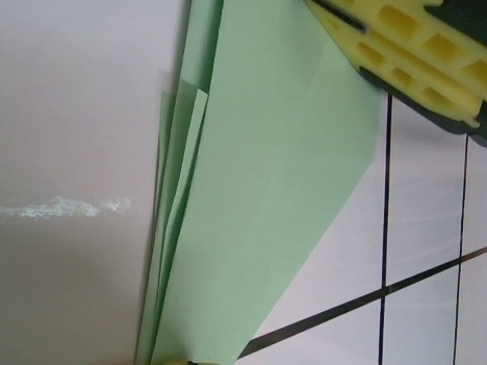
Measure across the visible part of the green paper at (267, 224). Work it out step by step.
True size ~ 9.7 cm
Edges: (243, 347), (311, 14)
Size in the image = sqrt((311 - 243)**2 + (347 - 14)**2) = 340 px
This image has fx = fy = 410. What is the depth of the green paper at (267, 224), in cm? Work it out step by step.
Depth = focal length * true size / size in the image = 410 * 9.7 / 340 = 11.7 cm
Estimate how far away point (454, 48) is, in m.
0.09
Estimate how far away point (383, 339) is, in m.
0.17
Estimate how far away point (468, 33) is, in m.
0.08
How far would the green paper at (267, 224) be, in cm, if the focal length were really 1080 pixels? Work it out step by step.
Depth = focal length * true size / size in the image = 1080 * 9.7 / 340 = 30.8 cm
